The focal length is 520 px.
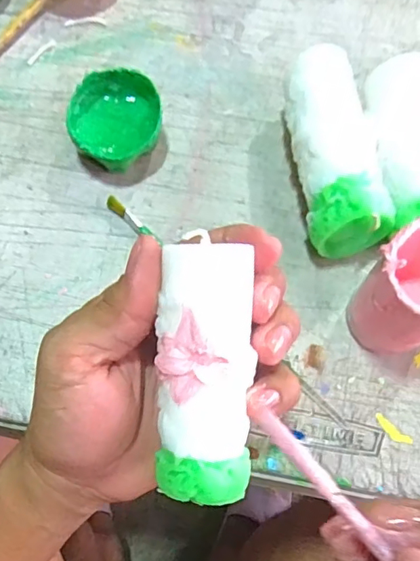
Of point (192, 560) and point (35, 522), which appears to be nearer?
point (35, 522)

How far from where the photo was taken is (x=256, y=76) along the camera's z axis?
37.4cm

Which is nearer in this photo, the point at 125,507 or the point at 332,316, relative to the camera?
the point at 332,316

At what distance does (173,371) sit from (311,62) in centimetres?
20.4

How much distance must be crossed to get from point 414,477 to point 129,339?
0.17 metres

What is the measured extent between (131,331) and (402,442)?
168 mm

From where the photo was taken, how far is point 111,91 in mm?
333

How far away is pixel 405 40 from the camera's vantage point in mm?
396

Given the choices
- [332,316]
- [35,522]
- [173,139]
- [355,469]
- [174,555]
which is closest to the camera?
[35,522]

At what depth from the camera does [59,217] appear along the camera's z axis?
0.32 meters

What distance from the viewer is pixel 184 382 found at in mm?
201

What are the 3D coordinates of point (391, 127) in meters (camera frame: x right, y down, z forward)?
(0.097, -0.079, 0.329)

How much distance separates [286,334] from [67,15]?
28.6cm

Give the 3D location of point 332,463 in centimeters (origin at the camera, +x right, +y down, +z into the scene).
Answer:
(6.6, 9.8, 27.4)

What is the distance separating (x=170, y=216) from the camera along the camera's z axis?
0.33 metres

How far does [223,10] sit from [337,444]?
29.4 cm

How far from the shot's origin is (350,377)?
0.29 metres

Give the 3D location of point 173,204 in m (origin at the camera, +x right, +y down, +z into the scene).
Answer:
(-0.024, -0.043, 0.331)

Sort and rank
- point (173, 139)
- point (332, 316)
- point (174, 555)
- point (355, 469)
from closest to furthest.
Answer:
point (355, 469)
point (332, 316)
point (173, 139)
point (174, 555)

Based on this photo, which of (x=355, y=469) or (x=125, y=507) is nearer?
(x=355, y=469)

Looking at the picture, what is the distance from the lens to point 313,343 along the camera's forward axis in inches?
11.82

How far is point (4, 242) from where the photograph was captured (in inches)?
12.28

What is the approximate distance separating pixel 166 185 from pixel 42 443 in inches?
7.26
